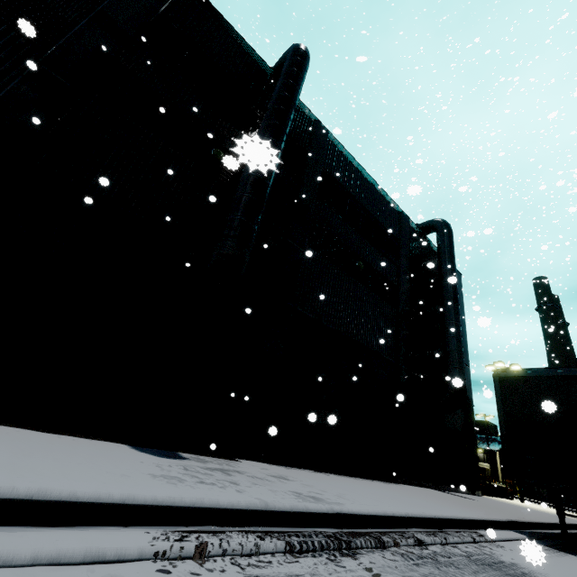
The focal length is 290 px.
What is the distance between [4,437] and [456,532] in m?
7.46

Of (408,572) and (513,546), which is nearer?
(408,572)

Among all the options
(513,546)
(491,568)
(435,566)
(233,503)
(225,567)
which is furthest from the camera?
(513,546)

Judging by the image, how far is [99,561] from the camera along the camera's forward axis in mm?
1935

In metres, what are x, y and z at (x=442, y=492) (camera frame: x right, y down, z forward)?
(6.66, 8.85, 12.50)

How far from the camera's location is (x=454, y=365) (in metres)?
14.8

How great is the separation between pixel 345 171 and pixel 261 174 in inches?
334

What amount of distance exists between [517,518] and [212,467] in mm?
8648

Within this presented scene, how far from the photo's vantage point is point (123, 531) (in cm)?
231

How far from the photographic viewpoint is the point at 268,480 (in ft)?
16.7

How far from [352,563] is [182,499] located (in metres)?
1.83

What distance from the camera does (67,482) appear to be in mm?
2389

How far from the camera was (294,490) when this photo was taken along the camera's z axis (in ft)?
15.4

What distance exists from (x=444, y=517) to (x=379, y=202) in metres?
15.3

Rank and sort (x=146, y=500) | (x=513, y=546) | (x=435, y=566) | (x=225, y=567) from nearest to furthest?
(x=225, y=567)
(x=146, y=500)
(x=435, y=566)
(x=513, y=546)

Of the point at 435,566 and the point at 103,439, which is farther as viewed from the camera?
the point at 103,439

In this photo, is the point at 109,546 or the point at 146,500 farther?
the point at 146,500

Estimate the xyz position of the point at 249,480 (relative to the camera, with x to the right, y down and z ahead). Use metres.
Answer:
(-0.63, 3.11, 4.67)

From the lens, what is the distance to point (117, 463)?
12.3ft

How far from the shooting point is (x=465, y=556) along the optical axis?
4145mm

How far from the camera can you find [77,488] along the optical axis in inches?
90.5

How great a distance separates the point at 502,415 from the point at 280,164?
1154 centimetres

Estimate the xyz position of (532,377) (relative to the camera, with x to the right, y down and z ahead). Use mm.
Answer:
(6769, 2465, 8008)
